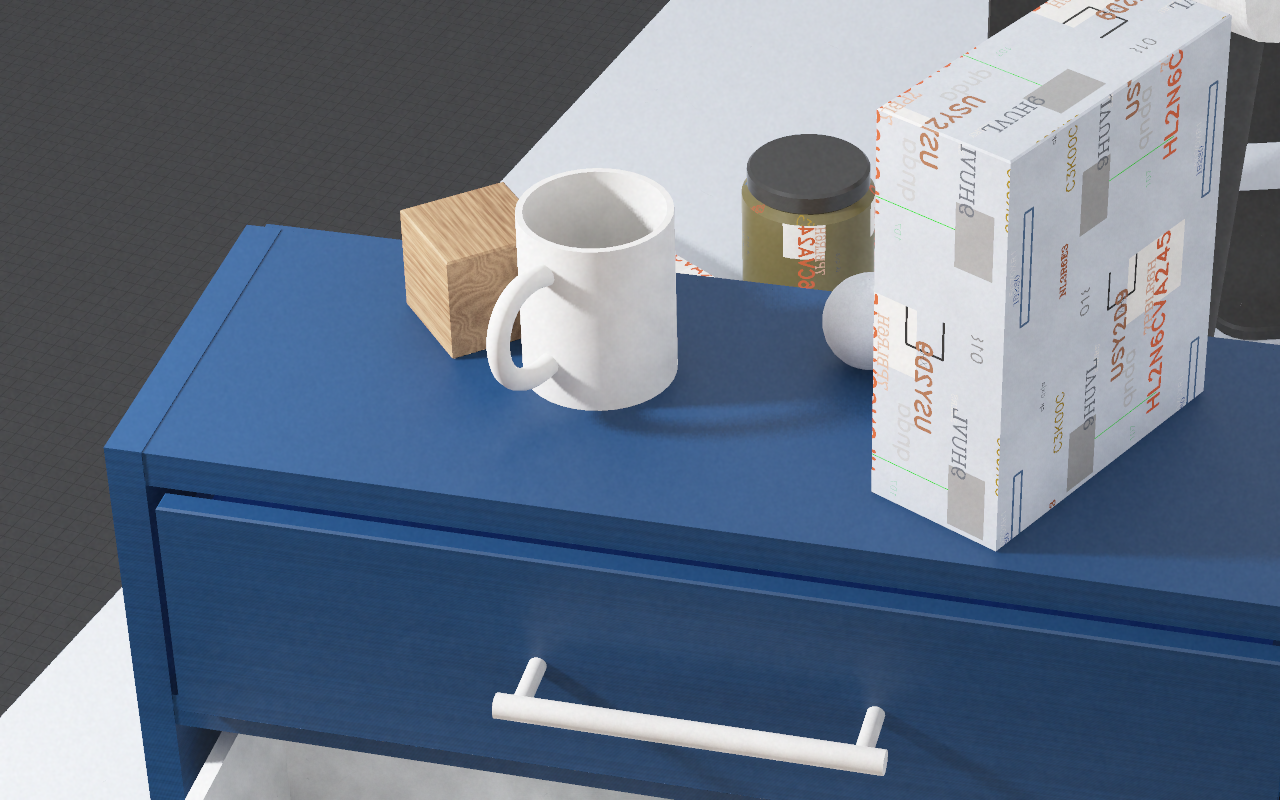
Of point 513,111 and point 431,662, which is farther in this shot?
point 513,111

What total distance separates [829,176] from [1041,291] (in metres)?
0.924

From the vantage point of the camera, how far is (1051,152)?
1420 millimetres

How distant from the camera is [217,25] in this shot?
4.208 metres

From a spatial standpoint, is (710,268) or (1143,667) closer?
(1143,667)

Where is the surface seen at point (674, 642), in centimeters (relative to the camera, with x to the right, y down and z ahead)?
(1.4, 10.2, 154.7)

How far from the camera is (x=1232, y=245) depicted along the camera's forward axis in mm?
2451

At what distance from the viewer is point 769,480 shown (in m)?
1.551

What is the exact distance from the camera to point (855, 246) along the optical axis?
2383 mm

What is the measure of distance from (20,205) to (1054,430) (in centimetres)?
253.9

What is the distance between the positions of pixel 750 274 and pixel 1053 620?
93.2cm

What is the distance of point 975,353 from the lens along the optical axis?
1460 millimetres

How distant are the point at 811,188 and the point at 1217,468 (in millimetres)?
837

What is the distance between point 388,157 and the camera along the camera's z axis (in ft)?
12.990

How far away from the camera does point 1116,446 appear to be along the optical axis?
1.553 m

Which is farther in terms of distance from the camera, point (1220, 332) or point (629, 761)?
point (1220, 332)

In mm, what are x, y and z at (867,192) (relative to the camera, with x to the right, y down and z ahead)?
(147, -134, 2385)
